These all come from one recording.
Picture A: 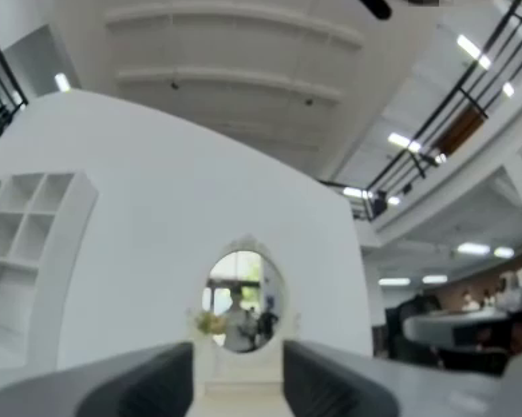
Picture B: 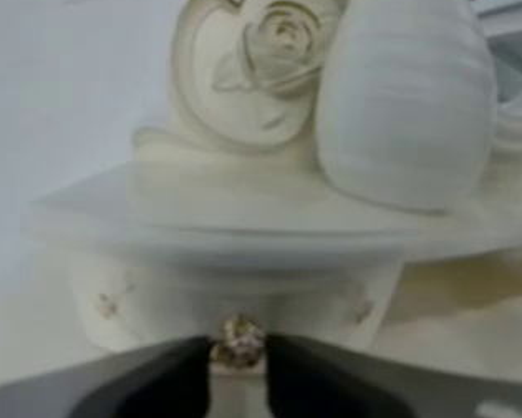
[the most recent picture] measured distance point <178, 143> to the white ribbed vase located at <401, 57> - 0.16 m
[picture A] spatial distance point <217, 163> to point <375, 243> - 3.47 m
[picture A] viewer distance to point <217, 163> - 1.52 m
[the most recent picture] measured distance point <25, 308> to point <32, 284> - 0.03 m
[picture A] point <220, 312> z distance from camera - 0.97 m
